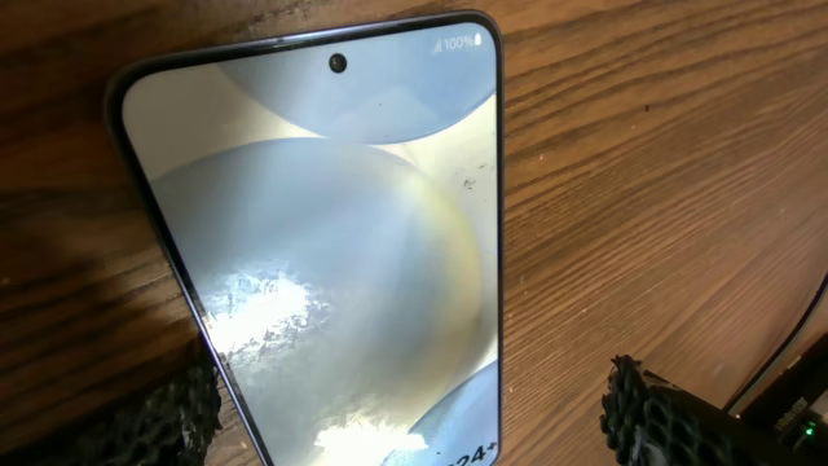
[request] How big a vertical shift, in the gripper's own frame, aims the gripper at the phone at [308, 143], in mm?
[reply] Up: 52 millimeters
[request] Is the phone to the gripper's left or to its right?
[reply] Left
